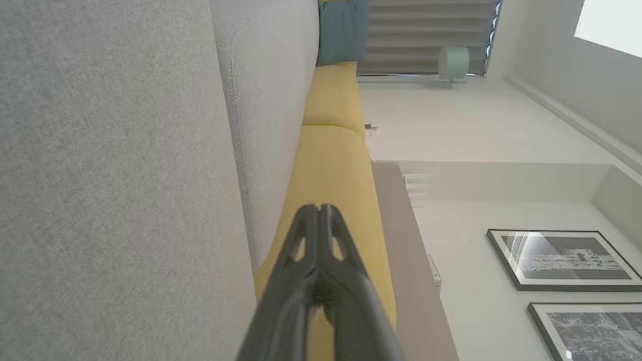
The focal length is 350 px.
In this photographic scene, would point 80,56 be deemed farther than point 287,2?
No

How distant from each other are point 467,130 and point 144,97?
258.6cm

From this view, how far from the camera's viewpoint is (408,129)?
8.304 feet

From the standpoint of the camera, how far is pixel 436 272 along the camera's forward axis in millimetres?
1657

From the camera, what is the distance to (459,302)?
62.04 inches

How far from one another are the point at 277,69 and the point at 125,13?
0.659 meters

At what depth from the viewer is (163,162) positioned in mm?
249

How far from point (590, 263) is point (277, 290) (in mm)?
2204

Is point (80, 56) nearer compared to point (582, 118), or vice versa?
point (80, 56)

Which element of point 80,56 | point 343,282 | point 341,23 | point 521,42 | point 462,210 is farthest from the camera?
point 521,42

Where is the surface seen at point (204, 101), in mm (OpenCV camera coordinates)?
(-110, -74, 331)

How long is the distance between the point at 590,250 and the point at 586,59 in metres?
1.633

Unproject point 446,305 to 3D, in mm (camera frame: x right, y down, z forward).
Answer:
(557, 559, 1560)

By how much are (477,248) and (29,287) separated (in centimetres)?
200.8

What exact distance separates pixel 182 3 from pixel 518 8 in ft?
13.153

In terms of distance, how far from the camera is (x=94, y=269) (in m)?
0.180

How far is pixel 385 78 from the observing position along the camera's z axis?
367.1cm

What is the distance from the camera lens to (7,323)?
133 mm

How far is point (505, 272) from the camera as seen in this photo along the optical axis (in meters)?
1.735

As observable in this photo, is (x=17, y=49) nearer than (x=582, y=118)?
Yes

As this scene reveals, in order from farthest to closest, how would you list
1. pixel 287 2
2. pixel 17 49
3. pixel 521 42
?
1. pixel 521 42
2. pixel 287 2
3. pixel 17 49

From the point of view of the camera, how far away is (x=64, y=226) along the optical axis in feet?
0.527

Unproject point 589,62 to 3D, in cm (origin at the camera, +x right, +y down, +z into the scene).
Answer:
(201.0, -88.8, 261.6)
